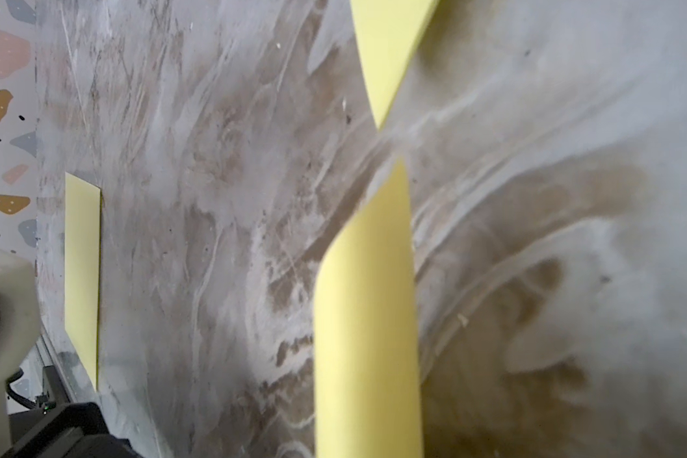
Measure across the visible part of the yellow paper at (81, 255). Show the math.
Real span ≈ 14.2 cm
Edges: (80, 360), (83, 180)
Span in the image = sqrt((83 - 80)^2 + (360 - 180)^2) = 180 px
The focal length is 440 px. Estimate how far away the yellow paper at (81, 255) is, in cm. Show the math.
Distance = focal length * real span / span in the image = 440 * 14.2 / 180 = 34.7 cm
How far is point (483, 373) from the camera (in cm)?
8.7
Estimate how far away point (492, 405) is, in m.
0.086
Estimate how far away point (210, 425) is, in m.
0.183
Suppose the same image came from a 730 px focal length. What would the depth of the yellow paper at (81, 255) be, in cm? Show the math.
Distance = focal length * real span / span in the image = 730 * 14.2 / 180 = 57.6 cm
